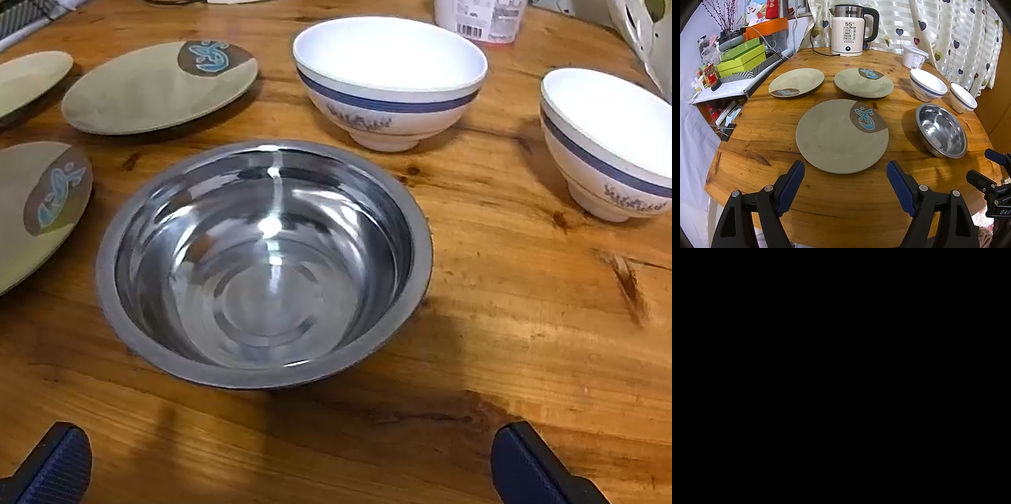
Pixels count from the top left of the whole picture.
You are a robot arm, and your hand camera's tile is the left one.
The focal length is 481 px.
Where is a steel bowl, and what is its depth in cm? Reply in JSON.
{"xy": [264, 261], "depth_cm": 22.0}
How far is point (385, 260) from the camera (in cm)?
19.5
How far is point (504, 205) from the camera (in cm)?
24.6
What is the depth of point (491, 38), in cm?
39.3
